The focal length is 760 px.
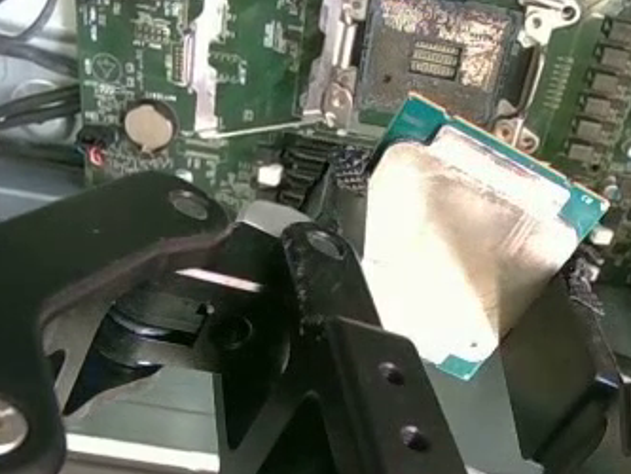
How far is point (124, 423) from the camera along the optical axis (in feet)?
0.770

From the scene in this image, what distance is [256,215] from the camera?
0.125 meters

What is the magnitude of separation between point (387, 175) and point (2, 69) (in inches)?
10.51

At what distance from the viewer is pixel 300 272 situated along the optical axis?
0.105 metres

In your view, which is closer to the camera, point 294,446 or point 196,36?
point 294,446

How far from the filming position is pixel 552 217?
13.8 centimetres

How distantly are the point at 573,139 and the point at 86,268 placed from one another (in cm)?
26.9

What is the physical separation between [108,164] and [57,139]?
0.034 m

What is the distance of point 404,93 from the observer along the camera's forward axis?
0.311m

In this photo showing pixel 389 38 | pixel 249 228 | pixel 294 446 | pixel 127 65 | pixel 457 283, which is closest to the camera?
pixel 294 446

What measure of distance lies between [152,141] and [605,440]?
263 mm

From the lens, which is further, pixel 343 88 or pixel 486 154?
pixel 343 88

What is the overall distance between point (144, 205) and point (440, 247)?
6.2cm

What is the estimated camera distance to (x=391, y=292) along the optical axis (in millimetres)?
149

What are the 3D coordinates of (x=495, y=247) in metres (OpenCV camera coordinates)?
(0.035, 0.002, 0.142)

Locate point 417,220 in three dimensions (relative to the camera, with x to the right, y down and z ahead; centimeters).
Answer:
(1.9, -0.3, 14.1)

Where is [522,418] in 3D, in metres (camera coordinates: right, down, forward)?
(0.038, 0.033, 0.134)

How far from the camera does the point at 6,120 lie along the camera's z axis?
1.154ft

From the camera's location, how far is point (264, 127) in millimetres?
329

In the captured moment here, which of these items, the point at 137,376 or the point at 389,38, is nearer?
the point at 137,376

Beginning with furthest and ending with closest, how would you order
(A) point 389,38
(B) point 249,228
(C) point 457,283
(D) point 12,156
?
(D) point 12,156 > (A) point 389,38 > (C) point 457,283 > (B) point 249,228

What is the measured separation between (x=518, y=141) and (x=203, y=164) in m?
0.137

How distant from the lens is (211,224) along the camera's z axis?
10.5cm
